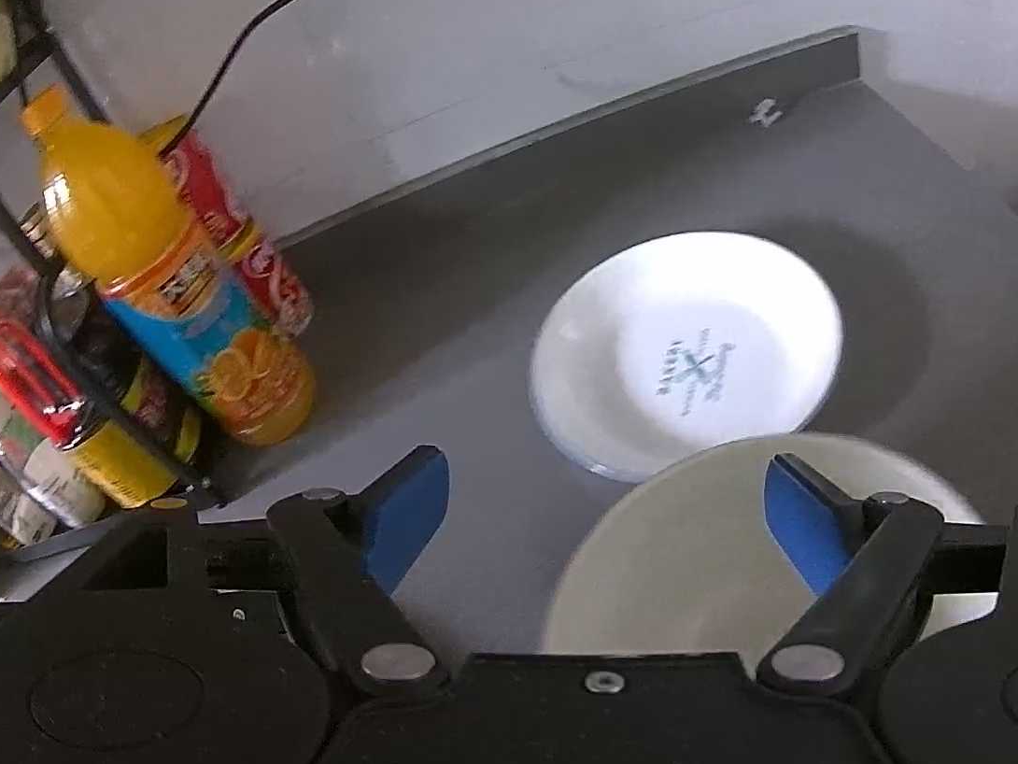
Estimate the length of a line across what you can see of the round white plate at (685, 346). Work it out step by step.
Actual size: about 18.2 cm
Edge pixels: (532, 397), (833, 299)
Apparent size = sqrt((833 - 532)^2 + (397 - 299)^2) = 317 px
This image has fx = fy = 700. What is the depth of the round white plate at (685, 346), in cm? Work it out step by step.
Depth = focal length * actual size / apparent size = 700 * 18.2 / 317 = 40.2 cm
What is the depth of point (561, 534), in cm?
36.6
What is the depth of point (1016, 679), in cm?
4.8
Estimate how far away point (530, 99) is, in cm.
54.7
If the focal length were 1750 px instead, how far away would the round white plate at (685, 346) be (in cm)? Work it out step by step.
Depth = focal length * actual size / apparent size = 1750 * 18.2 / 317 = 100.5 cm
